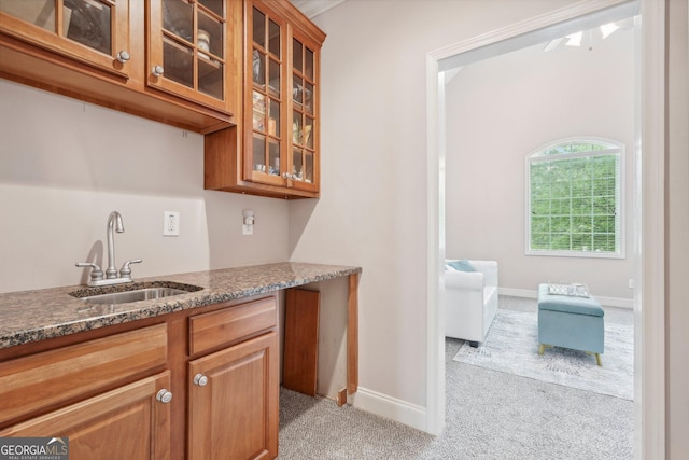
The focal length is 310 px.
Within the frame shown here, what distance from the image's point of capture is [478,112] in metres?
5.49

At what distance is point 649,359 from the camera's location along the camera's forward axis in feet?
4.06

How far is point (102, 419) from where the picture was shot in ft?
2.93

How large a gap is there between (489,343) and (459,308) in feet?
1.61

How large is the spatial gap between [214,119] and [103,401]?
121cm

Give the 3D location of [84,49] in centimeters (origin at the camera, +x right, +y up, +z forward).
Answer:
(-88, 61, 105)

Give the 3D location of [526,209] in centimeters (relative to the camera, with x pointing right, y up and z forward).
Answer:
(306, 34, 518)

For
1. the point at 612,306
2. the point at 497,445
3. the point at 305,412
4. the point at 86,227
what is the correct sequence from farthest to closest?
the point at 612,306, the point at 305,412, the point at 497,445, the point at 86,227

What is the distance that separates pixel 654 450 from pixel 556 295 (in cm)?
202

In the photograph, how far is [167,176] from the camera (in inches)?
62.9

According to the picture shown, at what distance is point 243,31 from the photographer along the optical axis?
1.56 metres

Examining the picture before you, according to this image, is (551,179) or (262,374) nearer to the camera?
(262,374)

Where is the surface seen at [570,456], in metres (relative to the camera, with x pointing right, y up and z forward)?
(1.14, -1.14, 1.56)

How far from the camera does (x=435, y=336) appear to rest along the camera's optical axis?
1.71 m

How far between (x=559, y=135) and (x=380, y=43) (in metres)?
4.39

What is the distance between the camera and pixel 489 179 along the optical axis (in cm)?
542

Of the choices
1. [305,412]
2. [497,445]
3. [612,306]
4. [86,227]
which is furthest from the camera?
[612,306]

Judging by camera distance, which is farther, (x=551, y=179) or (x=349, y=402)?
(x=551, y=179)

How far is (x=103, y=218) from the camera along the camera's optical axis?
1.38 meters

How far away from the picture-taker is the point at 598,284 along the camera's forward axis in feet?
15.4

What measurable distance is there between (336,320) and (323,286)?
25 centimetres

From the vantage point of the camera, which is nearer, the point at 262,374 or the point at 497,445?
the point at 262,374

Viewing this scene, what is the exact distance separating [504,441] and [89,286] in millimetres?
2151
